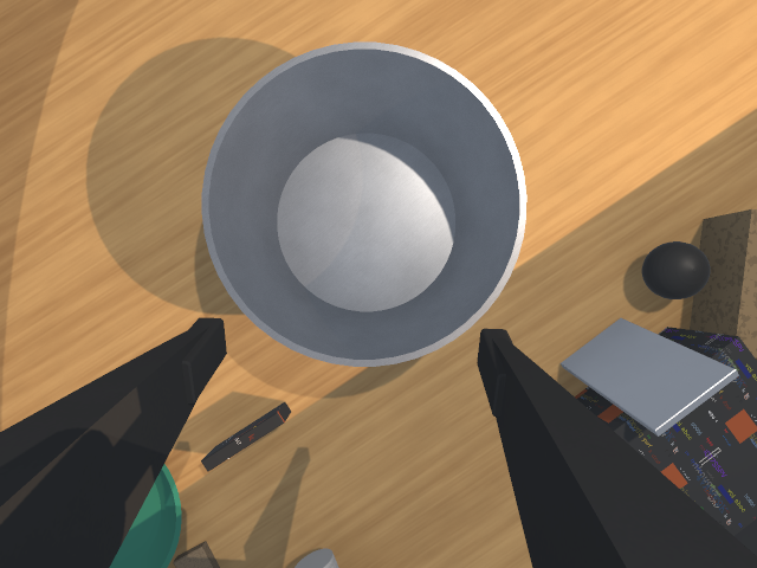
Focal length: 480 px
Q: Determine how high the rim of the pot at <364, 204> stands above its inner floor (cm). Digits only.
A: 8
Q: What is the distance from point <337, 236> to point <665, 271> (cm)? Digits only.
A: 24
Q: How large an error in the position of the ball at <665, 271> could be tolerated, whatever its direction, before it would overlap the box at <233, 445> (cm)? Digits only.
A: 28
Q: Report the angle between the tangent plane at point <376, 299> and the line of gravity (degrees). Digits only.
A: 90
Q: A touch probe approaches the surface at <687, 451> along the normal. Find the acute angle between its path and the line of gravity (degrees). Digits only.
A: 0
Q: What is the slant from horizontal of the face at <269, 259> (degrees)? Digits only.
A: 73
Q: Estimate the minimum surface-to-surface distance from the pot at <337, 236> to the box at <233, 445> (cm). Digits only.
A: 7
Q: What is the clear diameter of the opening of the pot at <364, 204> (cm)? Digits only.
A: 19
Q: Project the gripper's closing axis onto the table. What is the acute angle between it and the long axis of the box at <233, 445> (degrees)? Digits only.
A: 35
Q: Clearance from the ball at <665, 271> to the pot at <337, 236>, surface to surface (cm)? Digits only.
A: 12
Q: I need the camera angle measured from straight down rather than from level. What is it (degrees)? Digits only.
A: 1
